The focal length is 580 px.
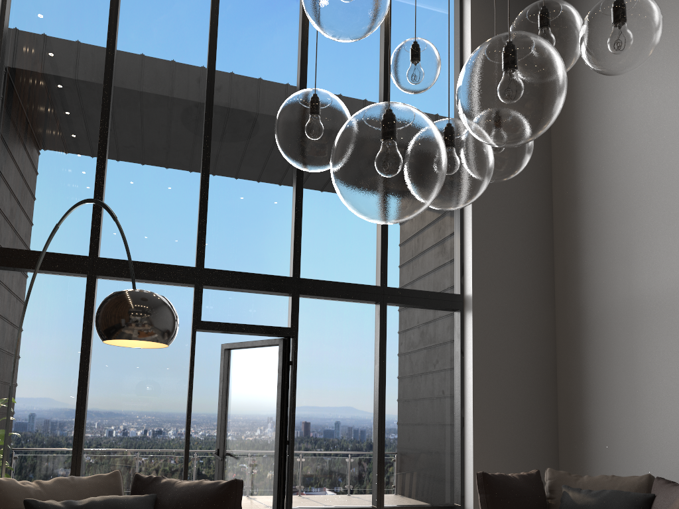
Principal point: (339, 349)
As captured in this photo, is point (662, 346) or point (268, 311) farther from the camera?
point (268, 311)

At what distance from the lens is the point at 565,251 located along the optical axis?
19.1 feet

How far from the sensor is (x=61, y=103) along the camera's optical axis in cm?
494

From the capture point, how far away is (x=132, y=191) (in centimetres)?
503

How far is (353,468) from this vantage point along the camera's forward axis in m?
5.34

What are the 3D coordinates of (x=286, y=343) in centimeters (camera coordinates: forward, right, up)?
(528, -48, 5)

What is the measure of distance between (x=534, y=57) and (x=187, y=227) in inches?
171

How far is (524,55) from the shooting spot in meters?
1.19

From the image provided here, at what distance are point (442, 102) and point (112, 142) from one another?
3339 mm

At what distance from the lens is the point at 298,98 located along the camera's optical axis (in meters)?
1.68

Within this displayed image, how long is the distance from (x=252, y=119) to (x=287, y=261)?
1381mm

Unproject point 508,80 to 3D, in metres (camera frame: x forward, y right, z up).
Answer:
(1.19, 0.35, 0.55)

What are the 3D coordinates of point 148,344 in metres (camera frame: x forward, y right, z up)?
(2.47, -0.81, 0.02)

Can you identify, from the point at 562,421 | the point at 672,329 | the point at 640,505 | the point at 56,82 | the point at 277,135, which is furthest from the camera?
the point at 562,421

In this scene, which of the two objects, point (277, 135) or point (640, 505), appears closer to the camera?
point (277, 135)

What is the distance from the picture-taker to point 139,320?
86.3 inches

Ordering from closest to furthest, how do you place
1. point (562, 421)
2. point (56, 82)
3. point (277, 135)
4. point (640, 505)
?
point (277, 135)
point (640, 505)
point (56, 82)
point (562, 421)

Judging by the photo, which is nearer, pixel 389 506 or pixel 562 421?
pixel 389 506

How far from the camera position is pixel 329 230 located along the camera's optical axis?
5.55 meters

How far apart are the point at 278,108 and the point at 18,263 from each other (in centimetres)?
270

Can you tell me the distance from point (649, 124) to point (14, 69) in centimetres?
535

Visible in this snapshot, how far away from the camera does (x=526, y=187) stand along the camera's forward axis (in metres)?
5.98

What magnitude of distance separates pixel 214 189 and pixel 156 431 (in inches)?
86.6
